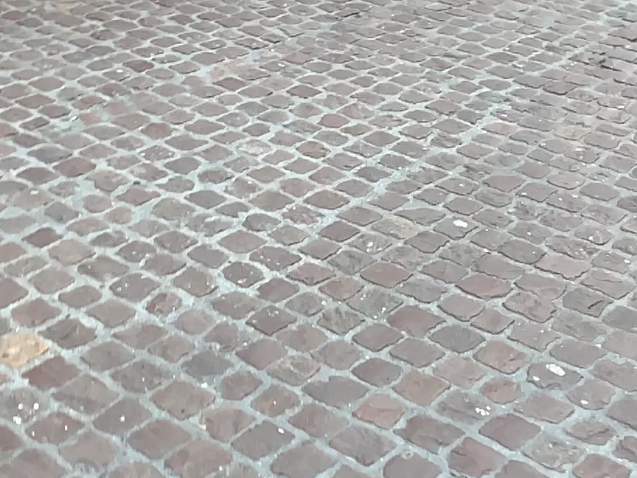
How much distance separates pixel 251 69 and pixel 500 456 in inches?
80.9

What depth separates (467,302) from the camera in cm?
267

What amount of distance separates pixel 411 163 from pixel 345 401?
1143 millimetres

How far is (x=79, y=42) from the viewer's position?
408 centimetres

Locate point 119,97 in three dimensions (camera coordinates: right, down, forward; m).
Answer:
(-0.63, -0.45, 3.67)

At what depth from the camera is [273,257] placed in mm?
2828

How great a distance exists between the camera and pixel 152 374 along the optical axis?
2399 millimetres

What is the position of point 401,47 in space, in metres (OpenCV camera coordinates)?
(0.29, -0.68, 4.14)

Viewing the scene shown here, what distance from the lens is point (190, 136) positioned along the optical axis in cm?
343

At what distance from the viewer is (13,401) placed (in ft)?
7.55

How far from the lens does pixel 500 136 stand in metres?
3.50

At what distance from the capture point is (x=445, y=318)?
2.61m

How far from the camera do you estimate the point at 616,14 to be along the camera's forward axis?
452 centimetres

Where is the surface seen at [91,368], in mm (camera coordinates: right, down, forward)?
(-464, 263, 2407)
